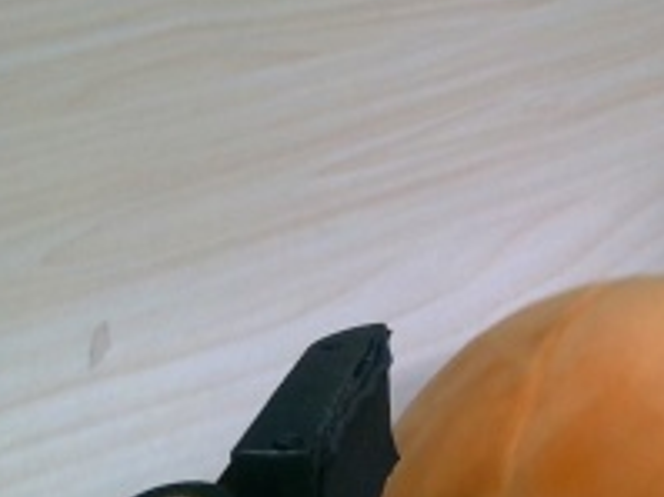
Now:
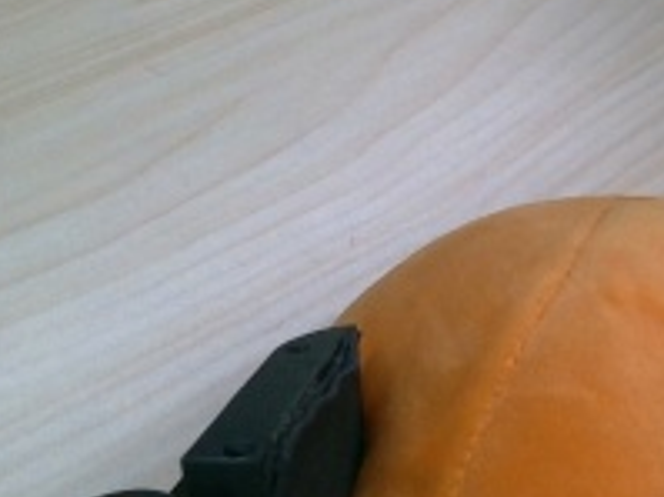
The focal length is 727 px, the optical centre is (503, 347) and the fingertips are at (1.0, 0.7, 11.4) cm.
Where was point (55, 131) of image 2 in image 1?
[240, 273]
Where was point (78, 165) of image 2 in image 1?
[254, 302]
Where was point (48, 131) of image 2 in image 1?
[235, 273]
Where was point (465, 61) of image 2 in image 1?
[577, 249]
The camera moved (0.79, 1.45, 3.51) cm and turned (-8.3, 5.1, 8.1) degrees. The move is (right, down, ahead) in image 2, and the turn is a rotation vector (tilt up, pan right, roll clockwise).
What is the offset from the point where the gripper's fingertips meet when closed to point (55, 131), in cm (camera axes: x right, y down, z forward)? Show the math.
In image 1: (240, 273)
Lens distortion: small
Without the rotation = (240, 273) rotated by (8.3, -5.1, -8.1) degrees = (141, 205)
Shift in x = 141 − 55 = 86 px
Pixels from centre = 141 − 503 = -362 px
Depth = (focal length × move right − pixels from centre × move ahead) / shift = (727 × 0.79 − (-362) × 3.51) / 86 = (574.33 − (-1270.62)) / 86 = 1844.95 / 86 = 21.5 cm
Right of the camera ≈ -13.5 cm
Down from the camera ≈ -6.4 cm
From the fingertips = (right, down, depth) − fingertips = (-13.5, -6.4, 21.5) − (1.0, 0.7, 11.4) = (-14.5, -7.1, 10.1) cm
Between the fingers? no
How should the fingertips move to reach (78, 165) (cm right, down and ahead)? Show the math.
In image 1: (254, 302)
Lens distortion: small
Without the rotation = (254, 302) rotated by (8.3, -5.1, -8.1) degrees = (163, 234)
Shift in x = 163 − 78 = 85 px
Pixels from centre = 163 − 503 = -340 px
Depth = (focal length × move right − pixels from centre × move ahead) / shift = (727 × 0.79 − (-340) × 3.51) / 85 = (574.33 − (-1193.4)) / 85 = 1767.73 / 85 = 20.8 cm
Right of the camera ≈ -12.3 cm
Down from the camera ≈ -5.3 cm
From the fingertips = (right, down, depth) − fingertips = (-12.3, -5.3, 20.8) − (1.0, 0.7, 11.4) = (-13.3, -6.0, 9.4) cm
Between the fingers? no
